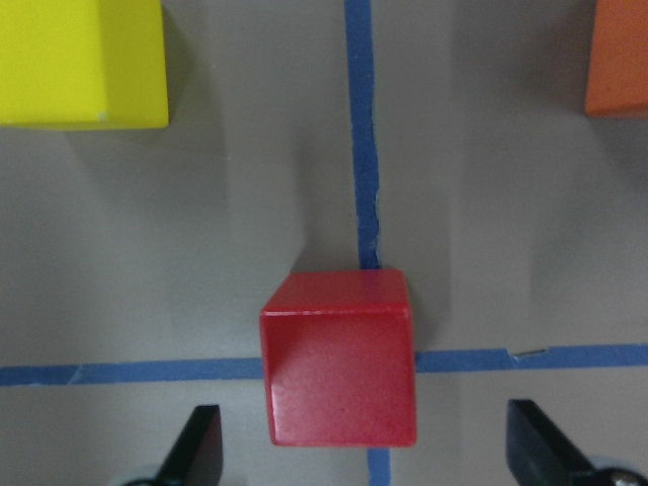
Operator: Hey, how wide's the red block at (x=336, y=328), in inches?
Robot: 1.9
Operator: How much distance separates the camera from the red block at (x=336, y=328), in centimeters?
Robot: 15.1
